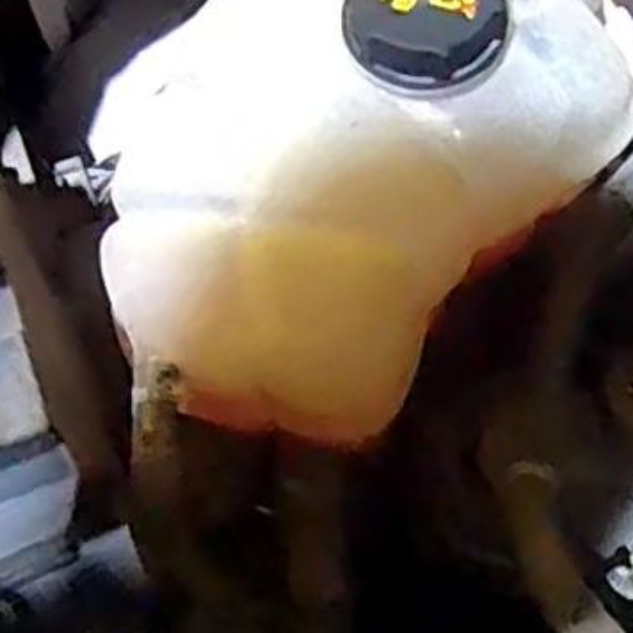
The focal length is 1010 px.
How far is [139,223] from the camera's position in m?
0.401

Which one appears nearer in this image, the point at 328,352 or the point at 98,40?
the point at 328,352

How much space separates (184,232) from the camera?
39.3 centimetres

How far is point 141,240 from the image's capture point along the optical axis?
15.73 inches

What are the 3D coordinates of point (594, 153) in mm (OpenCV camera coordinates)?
(115, -67, 413)

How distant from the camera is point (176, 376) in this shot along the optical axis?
38.3 cm

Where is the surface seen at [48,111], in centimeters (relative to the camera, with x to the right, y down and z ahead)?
(-14.4, -11.0, 56.3)

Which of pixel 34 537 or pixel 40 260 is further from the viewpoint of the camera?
pixel 40 260

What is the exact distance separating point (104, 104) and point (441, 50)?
9.96 inches

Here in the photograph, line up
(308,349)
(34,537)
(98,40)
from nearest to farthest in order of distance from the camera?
(34,537) < (308,349) < (98,40)

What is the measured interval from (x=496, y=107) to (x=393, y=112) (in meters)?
0.042

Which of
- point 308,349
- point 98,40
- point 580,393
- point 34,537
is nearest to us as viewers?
point 34,537

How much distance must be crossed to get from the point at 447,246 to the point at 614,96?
9.0 centimetres

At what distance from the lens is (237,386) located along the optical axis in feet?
1.316

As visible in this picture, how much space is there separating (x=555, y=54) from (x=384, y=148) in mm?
78

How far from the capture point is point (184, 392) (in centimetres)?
38.8

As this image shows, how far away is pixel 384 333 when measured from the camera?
41.2 centimetres

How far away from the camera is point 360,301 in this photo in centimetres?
40.1

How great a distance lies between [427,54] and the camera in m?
0.360

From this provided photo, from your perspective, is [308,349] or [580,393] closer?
[308,349]

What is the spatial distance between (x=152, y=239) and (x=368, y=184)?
87 millimetres

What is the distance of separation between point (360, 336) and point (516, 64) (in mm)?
122

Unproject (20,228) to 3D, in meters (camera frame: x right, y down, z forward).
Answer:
(-0.126, -0.037, 0.444)
